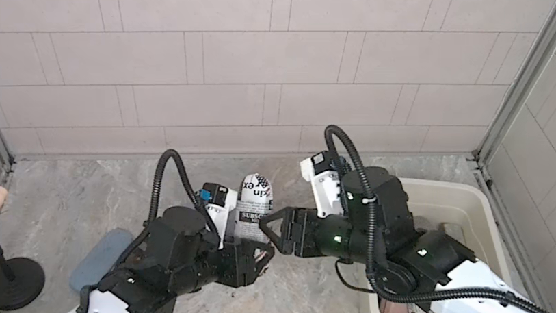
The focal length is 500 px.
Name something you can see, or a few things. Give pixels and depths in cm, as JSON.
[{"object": "black microphone stand", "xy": [9, 285], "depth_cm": 96.5}]
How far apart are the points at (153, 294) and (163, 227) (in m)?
0.082
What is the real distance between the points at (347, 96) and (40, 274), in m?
0.761
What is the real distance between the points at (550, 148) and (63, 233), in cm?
101.8
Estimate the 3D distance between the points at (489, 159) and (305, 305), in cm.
63.9
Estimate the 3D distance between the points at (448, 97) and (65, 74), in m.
0.856
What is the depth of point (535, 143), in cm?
104.5
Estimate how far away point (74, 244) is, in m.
1.062
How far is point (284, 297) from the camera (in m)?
0.983
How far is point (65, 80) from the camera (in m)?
1.101
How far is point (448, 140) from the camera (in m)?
1.239
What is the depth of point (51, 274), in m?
1.007
